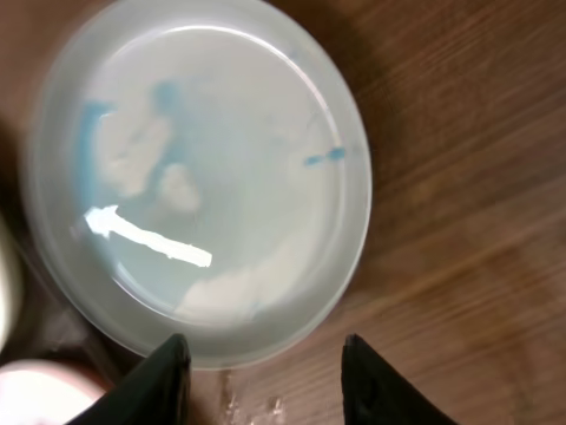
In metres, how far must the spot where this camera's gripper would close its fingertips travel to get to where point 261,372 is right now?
0.143

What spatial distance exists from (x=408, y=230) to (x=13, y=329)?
0.935ft

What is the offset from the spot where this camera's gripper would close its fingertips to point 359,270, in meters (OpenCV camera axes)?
(0.044, -0.004, 0.106)

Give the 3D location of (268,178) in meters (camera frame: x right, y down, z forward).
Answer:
(-0.008, -0.018, 0.205)

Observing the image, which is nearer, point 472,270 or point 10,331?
point 472,270

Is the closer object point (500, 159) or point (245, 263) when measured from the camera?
point (500, 159)

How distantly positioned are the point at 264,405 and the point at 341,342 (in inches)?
2.50

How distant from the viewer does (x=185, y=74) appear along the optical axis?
0.672 feet

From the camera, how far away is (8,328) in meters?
0.254

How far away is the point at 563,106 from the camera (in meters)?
0.170

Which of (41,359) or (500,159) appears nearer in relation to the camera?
(500,159)

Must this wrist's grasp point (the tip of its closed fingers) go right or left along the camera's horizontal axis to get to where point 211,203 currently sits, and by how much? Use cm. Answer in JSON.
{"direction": "left", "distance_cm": 3.6}

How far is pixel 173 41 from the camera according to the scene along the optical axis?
0.199m

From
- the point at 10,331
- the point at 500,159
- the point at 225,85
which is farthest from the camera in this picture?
the point at 10,331

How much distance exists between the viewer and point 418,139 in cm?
18.6

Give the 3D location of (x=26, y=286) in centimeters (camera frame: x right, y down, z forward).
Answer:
(-18.3, 5.3, 26.3)

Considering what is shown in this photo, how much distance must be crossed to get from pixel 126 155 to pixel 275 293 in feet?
0.394

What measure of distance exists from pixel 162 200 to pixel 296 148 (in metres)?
0.087

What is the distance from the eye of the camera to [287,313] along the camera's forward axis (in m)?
0.213

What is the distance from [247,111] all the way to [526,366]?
0.185 m

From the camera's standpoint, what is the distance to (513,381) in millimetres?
188

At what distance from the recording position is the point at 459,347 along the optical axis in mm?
193

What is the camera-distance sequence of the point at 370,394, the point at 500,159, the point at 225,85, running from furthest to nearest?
the point at 225,85 → the point at 500,159 → the point at 370,394

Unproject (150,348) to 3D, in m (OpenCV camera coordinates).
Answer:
(-0.081, 0.083, 0.229)

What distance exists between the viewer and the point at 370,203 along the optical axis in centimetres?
18.2

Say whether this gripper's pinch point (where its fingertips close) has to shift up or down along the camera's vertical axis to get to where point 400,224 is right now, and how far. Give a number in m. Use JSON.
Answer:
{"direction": "up", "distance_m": 0.028}

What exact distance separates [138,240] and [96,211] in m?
0.032
